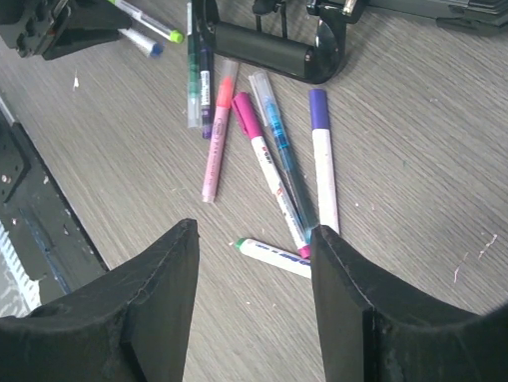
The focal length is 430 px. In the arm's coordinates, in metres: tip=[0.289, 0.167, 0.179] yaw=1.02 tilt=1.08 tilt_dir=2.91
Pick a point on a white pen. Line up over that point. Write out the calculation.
White pen: pixel (320, 121)
Spot straight below the gripper: (379, 232)
Offset right in the picture ≈ -0.037 m
Offset up in the picture ≈ 0.079 m
Picture right, in the arm's axes = (cos(yaw), sin(yaw)) = (cos(1.02), sin(1.02)) = (0.523, 0.852)
Picture up, in the arm's axes = (-sin(yaw), cos(yaw)) = (-0.852, 0.523)
Move = offset right · picture right + offset up · picture up = -0.037 · (0.523, 0.852) + 0.079 · (-0.852, 0.523) = (-0.087, 0.010) m
New position = tip + move = (0.289, 0.167) + (-0.087, 0.010) = (0.202, 0.177) m
Distance to move = √((-0.087)² + 0.010²) = 0.088 m
Already lined up (within 0.02 m)? 0.088 ≥ 0.02, so no
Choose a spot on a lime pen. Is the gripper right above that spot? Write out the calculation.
Lime pen: pixel (171, 33)
Spot straight below the gripper: (379, 232)
Offset right in the picture ≈ -0.181 m
Offset up in the picture ≈ 0.181 m
Picture right, in the arm's axes = (cos(yaw), sin(yaw)) = (cos(1.02), sin(1.02)) = (0.523, 0.852)
Picture up, in the arm's axes = (-sin(yaw), cos(yaw)) = (-0.852, 0.523)
Move = offset right · picture right + offset up · picture up = -0.181 · (0.523, 0.852) + 0.181 · (-0.852, 0.523) = (-0.249, -0.060) m
New position = tip + move = (0.289, 0.167) + (-0.249, -0.060) = (0.040, 0.107) m
Distance to move = √((-0.249)² + (-0.060)²) = 0.256 m
Lined up (within 0.02 m)? 0.256 ≥ 0.02, so no
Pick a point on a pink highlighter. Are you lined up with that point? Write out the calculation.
Pink highlighter: pixel (244, 111)
Spot straight below the gripper: (379, 232)
Offset right in the picture ≈ -0.101 m
Offset up in the picture ≈ 0.096 m
Picture right, in the arm's axes = (cos(yaw), sin(yaw)) = (cos(1.02), sin(1.02)) = (0.523, 0.852)
Picture up, in the arm's axes = (-sin(yaw), cos(yaw)) = (-0.852, 0.523)
Move = offset right · picture right + offset up · picture up = -0.101 · (0.523, 0.852) + 0.096 · (-0.852, 0.523) = (-0.135, -0.036) m
New position = tip + move = (0.289, 0.167) + (-0.135, -0.036) = (0.154, 0.131) m
Distance to move = √((-0.135)² + (-0.036)²) = 0.140 m
Lined up (within 0.02 m)? 0.140 ≥ 0.02, so no
